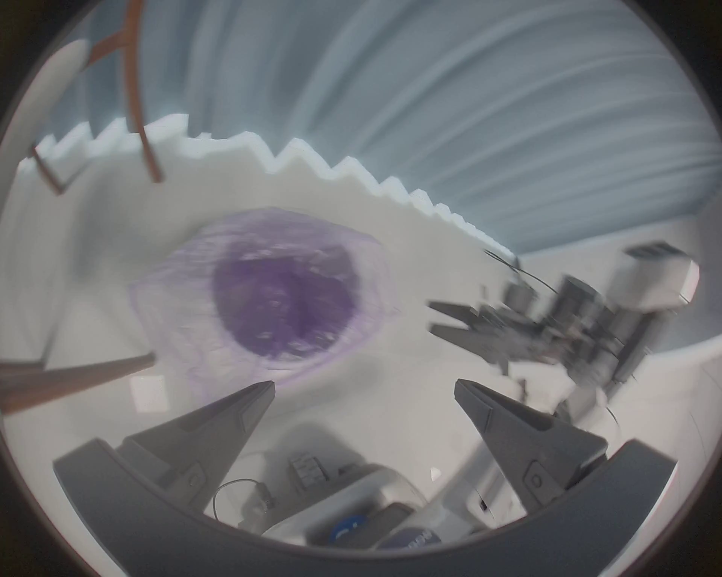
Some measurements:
- Between the spot at pixel x=478, y=283 and the spot at pixel x=295, y=441, what's closest to the camera?
= spot at pixel x=295, y=441
- What's the distance from my viewpoint to the spot at pixel x=498, y=156 (inches)? Leave out the unit.
= 22.6
- Find the real distance, not the image one, between the spot at pixel x=241, y=234 and the spot at pixel x=361, y=410. [inches] Leave out the unit.
= 22.8
- Check whether the distance from the camera to the spot at pixel x=361, y=410 exceeds 50 inches. True or false?
= false
